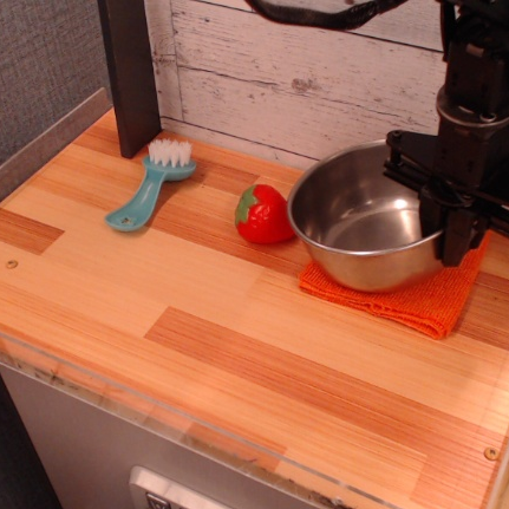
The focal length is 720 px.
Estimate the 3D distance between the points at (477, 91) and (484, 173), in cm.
5.0
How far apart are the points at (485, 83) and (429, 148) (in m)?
0.073
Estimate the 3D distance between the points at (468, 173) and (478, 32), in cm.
7.3
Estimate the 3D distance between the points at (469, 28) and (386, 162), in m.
0.105
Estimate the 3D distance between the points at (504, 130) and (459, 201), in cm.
5.1
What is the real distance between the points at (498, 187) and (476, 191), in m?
0.012
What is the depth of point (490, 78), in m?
0.330
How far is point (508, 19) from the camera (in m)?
0.301
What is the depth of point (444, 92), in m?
0.357
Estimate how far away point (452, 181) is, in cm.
38.5
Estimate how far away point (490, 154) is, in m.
0.367
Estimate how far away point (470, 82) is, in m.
0.340
